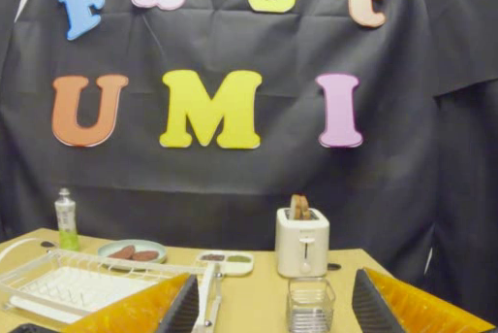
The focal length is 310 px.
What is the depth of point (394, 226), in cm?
111.5
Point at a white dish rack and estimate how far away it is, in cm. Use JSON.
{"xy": [68, 281], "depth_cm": 52.1}
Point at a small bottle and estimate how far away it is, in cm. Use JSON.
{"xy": [68, 232], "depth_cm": 76.1}
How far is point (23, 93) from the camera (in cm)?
95.0
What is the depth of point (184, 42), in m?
1.071
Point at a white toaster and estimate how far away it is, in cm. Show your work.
Location: (300, 232)
Endpoints: (276, 242), (328, 242)
Size in the image = 328 - 276 = 52 px
Real size ≈ 12.7 cm
Distance = focal length * real size / size in the image = 310 * 12.7 / 52 = 75.7 cm
